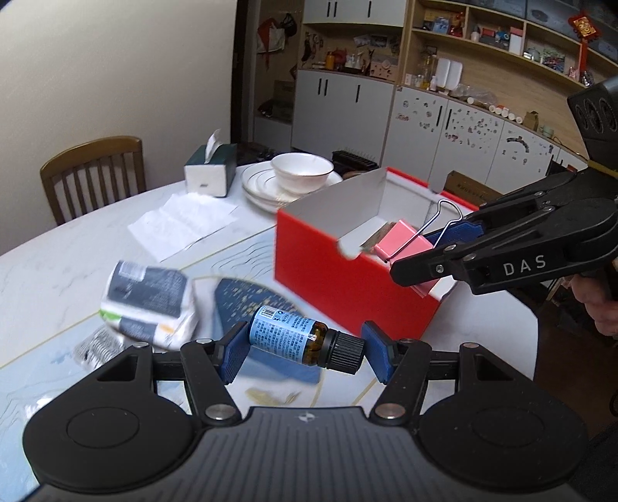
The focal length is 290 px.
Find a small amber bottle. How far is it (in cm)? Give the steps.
Position in the image: (303, 340)
Edges: (249, 323), (362, 358)
Size in the image = √((362 - 249)² + (358 - 323)²) = 118 px
True size ≈ 5.9 cm
Depth = focal length × true size / size in the image = 290 × 5.9 / 118 = 14.5 cm
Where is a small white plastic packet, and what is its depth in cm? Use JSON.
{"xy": [149, 304], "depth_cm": 28.4}
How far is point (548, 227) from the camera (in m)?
0.09
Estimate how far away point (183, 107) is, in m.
1.08
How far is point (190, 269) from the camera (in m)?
0.40
